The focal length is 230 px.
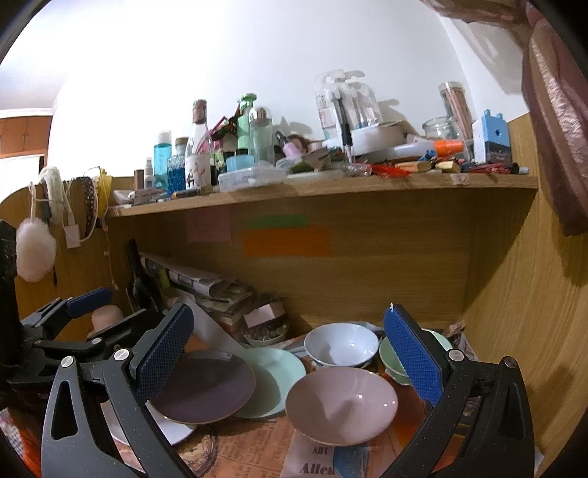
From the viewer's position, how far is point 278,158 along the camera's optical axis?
1.218 feet

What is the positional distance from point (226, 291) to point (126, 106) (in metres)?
0.81

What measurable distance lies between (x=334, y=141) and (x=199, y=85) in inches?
19.02

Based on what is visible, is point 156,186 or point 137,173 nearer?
point 137,173

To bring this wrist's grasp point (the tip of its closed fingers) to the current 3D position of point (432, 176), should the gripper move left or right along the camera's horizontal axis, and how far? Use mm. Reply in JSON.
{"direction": "right", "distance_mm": 147}

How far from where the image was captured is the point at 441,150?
8.49 inches

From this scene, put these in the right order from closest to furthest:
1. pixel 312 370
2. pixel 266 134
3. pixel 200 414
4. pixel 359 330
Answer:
pixel 200 414 → pixel 266 134 → pixel 312 370 → pixel 359 330

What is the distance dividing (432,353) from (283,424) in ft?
1.03

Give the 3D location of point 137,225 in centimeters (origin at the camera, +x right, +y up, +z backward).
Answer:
(-39.1, 4.9, -50.1)

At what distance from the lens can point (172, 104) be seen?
1.733 feet

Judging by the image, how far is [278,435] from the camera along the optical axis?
24.5cm

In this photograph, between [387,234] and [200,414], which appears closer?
[200,414]

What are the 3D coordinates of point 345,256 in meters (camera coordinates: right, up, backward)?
(0.119, -0.025, -0.463)

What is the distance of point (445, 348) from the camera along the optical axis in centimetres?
31.7

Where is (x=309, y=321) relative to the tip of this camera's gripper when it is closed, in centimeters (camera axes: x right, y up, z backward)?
(5.1, -14.8, -39.2)

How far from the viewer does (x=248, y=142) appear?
15.22 inches

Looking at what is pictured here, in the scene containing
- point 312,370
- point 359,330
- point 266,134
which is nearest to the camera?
point 266,134

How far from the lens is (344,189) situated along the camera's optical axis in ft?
0.75

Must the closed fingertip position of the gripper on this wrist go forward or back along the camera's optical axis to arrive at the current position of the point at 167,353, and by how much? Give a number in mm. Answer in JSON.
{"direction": "back", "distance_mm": 53}

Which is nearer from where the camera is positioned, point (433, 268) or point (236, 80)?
point (433, 268)

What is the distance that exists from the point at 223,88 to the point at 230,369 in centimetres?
64.8

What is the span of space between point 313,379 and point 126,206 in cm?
46.2

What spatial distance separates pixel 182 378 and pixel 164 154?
1.541ft

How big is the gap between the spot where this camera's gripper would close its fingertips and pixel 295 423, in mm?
218

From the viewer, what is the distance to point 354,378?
0.31m

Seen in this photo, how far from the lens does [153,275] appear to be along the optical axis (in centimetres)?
45.0

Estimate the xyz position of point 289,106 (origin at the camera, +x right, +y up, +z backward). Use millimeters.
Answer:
(4, 307, -439)
